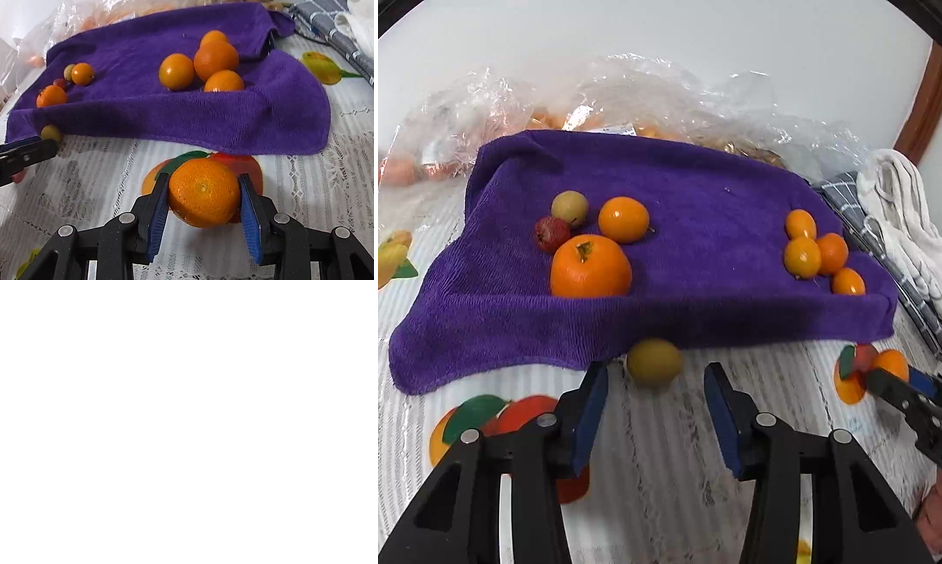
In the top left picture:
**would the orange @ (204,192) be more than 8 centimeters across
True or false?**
False

